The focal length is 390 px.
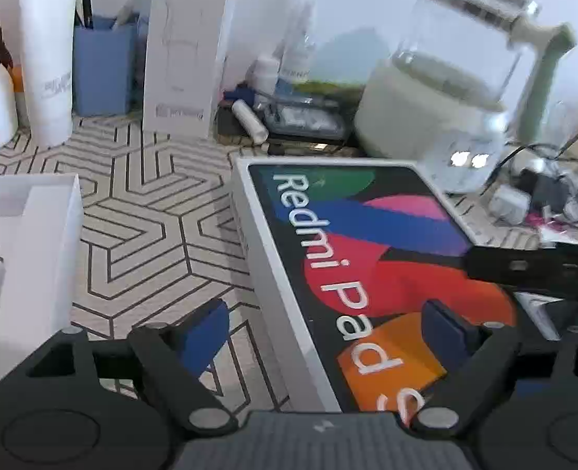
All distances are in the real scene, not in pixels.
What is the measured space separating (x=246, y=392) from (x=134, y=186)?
199mm

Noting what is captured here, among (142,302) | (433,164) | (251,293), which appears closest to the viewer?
(142,302)

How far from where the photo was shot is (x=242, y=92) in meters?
0.436

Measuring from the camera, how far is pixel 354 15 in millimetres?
447

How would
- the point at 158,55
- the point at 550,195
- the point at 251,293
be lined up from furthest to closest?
1. the point at 550,195
2. the point at 158,55
3. the point at 251,293

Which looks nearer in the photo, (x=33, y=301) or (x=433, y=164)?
(x=33, y=301)

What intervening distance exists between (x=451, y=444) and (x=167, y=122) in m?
0.380

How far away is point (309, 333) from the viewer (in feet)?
0.634

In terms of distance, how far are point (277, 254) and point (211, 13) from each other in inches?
8.80

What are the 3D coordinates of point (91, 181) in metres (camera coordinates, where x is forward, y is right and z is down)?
(0.305, -0.173, -0.044)

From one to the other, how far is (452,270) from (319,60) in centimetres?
35.1

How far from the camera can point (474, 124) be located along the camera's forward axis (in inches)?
13.07

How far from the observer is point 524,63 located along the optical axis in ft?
0.988

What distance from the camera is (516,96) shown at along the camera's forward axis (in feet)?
1.116

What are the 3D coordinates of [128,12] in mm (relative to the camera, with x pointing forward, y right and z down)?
(359, -188, -246)

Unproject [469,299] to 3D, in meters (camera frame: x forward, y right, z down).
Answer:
(0.232, 0.117, 0.044)

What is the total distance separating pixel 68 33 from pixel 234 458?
0.372 metres

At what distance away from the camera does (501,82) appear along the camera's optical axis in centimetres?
33.4

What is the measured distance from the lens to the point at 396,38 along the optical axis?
481mm

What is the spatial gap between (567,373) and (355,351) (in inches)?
5.21

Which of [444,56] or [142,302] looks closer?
[142,302]

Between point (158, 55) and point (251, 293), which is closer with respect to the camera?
point (251, 293)

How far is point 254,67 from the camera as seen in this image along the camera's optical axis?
45.9cm
